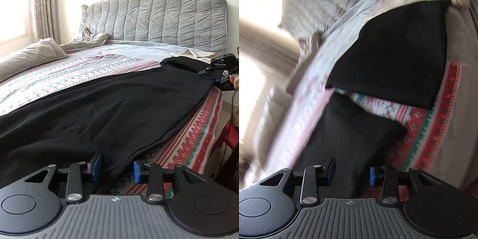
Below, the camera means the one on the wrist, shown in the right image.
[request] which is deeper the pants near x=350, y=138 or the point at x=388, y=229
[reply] The pants near x=350, y=138
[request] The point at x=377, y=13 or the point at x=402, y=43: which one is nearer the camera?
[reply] The point at x=402, y=43
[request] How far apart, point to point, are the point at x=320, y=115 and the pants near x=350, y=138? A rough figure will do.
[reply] Roughly 183 mm
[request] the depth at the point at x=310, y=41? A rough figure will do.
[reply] Roughly 1076 mm
